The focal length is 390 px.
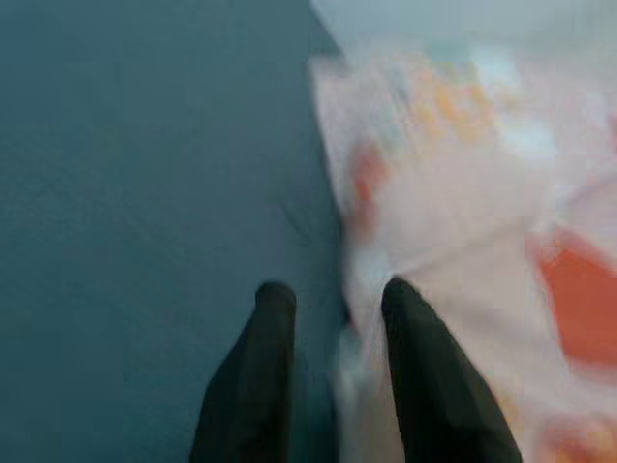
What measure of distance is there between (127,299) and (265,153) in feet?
0.535

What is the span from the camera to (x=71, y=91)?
182 mm

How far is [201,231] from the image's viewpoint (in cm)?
20.7

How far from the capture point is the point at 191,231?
0.659 ft

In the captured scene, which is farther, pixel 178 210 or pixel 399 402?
pixel 178 210

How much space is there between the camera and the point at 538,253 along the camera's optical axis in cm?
18.8

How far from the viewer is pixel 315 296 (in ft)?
0.868

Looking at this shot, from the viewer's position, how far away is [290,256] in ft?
0.858

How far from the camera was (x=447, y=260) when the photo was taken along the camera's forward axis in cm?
19.9

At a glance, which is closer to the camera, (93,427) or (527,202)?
(93,427)

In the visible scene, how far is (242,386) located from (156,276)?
12.0 cm

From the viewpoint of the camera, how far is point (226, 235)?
8.68 inches

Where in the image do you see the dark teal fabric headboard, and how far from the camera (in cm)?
[135, 192], 18.5 cm

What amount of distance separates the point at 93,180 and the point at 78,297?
54 mm

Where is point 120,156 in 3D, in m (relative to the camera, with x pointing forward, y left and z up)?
(0.187, 0.092, 0.036)

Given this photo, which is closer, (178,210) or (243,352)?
(243,352)

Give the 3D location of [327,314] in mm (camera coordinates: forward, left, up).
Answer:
(266, -8, -54)

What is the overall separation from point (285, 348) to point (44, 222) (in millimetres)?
118
